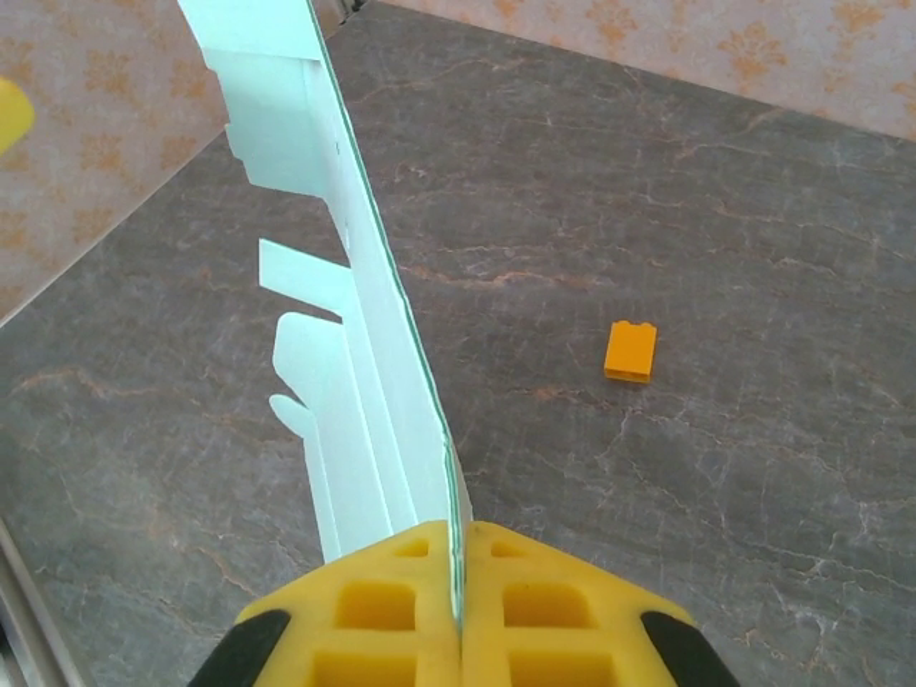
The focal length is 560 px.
**Edge to edge, how wide is the tiny orange cube at (631, 344), in centimeters? Digits only.**
3.2

**Where along the depth axis is the tiny orange cube at (631, 344), counting from the camera, in centimeters? Digits only.**
40.2

